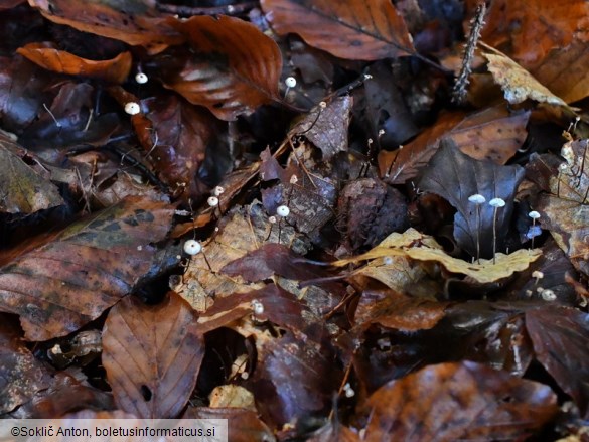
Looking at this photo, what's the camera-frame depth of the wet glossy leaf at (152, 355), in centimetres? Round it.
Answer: 27 centimetres
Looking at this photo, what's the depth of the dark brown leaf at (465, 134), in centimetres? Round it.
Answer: 32 centimetres
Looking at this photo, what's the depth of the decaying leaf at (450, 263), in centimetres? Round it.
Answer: 27 centimetres
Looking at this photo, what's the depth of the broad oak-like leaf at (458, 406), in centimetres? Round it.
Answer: 24 centimetres
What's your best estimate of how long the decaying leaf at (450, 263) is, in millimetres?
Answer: 65 millimetres
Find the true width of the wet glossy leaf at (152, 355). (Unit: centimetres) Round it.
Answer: 3 centimetres
